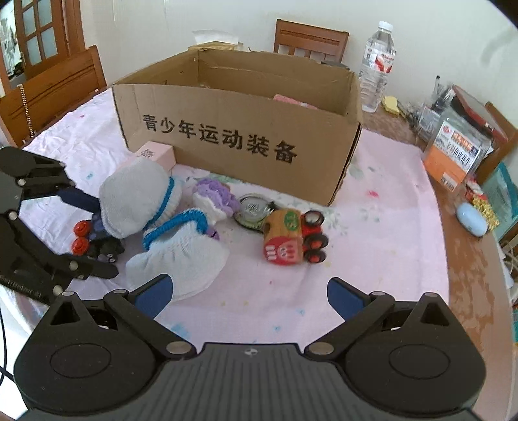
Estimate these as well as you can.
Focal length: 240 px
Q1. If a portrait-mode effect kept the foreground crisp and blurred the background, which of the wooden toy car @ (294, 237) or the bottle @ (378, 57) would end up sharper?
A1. the wooden toy car

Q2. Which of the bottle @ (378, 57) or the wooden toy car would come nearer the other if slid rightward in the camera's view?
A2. the wooden toy car

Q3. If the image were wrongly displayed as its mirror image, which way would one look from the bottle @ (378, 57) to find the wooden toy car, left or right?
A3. right

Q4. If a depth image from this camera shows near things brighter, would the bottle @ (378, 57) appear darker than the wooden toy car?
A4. yes

